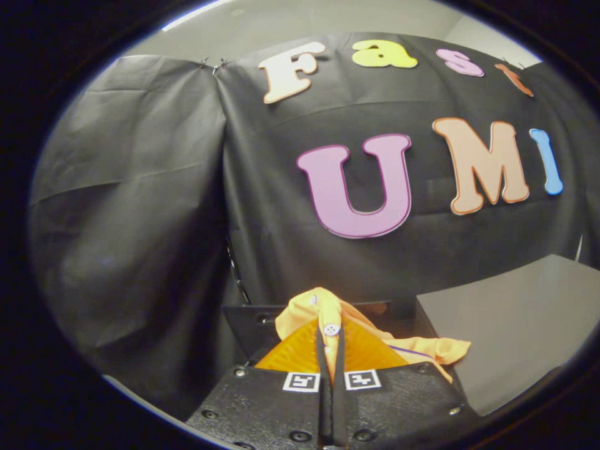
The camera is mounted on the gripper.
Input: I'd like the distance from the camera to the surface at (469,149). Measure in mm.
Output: Roughly 350 millimetres.
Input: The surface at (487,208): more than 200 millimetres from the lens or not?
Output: Yes.
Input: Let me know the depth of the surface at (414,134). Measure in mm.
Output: About 413 millimetres.
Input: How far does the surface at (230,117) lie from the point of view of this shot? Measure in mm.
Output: Approximately 562 millimetres.
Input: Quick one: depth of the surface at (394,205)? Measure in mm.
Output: 477 millimetres.
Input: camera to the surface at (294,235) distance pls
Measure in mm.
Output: It's roughly 593 millimetres from the lens.
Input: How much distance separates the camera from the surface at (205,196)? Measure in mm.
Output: About 498 millimetres.
